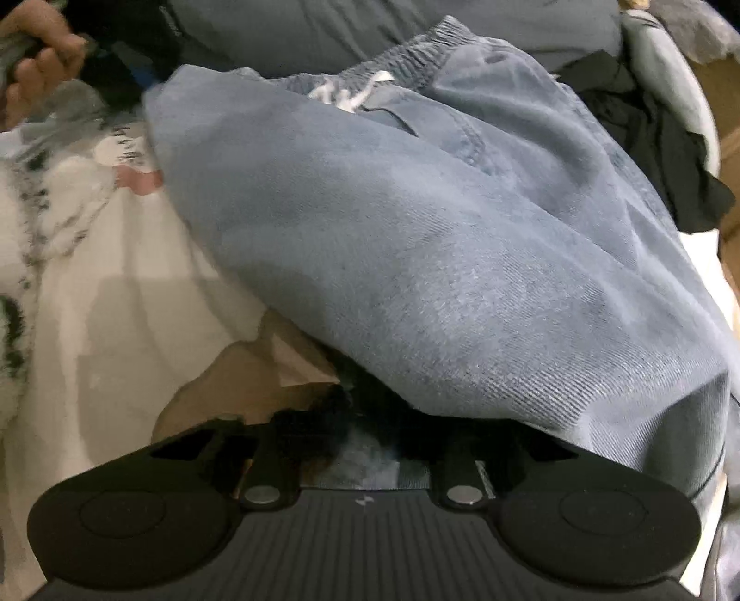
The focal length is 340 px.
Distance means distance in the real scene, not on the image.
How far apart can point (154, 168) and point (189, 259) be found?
0.309ft

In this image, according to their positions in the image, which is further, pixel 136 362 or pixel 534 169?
pixel 534 169

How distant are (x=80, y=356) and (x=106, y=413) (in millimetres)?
36

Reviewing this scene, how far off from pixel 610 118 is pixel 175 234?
0.447 m

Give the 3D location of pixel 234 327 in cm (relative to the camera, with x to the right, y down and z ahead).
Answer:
(-6.5, 0.9, 16.2)

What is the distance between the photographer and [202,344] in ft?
0.509

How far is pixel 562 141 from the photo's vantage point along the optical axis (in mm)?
197

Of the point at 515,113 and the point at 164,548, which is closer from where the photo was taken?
the point at 164,548

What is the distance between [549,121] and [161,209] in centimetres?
27.7

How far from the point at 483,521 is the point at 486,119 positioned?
10.77 inches

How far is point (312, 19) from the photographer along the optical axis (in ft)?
0.828

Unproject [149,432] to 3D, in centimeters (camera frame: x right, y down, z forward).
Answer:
(-10.0, 5.7, 12.8)

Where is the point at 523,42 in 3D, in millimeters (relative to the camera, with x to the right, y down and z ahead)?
(185, -312, 281)

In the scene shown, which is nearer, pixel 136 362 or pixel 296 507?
pixel 296 507

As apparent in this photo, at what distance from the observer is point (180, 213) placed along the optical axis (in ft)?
0.605

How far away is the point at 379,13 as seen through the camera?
256mm

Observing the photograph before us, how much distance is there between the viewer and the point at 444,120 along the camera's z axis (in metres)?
0.220

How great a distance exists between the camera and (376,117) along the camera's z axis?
233 millimetres

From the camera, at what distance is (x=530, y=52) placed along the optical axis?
28.8 cm

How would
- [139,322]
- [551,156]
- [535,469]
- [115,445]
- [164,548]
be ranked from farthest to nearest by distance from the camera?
[551,156], [139,322], [115,445], [535,469], [164,548]

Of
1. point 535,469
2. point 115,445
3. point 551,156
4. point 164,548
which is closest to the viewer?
point 164,548

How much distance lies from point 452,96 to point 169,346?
28.2cm

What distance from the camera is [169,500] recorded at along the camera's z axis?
4.7 cm
